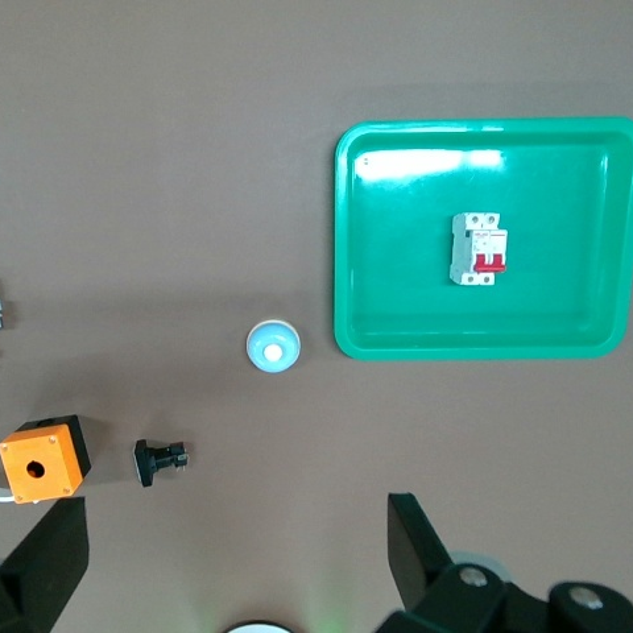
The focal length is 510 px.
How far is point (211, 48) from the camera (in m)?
0.56
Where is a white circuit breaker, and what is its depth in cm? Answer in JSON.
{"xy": [480, 243], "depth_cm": 52.7}
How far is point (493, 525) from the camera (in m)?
0.66
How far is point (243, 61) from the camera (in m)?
0.56
